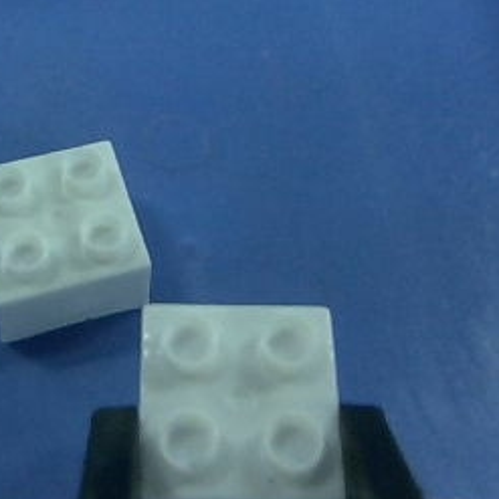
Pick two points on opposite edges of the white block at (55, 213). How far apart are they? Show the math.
Actual span ≈ 3.5 cm
Edges: (42, 156), (80, 319)
Span in pixels = sqrt((80 - 42)^2 + (319 - 156)^2) = 167 px
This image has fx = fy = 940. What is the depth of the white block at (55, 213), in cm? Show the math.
Depth = focal length * actual span / span in pixels = 940 * 3.5 / 167 = 19.7 cm
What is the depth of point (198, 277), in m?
0.21
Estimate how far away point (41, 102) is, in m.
0.23
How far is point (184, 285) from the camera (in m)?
0.21
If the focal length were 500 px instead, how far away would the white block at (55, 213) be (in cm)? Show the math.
Depth = focal length * actual span / span in pixels = 500 * 3.5 / 167 = 10.5 cm
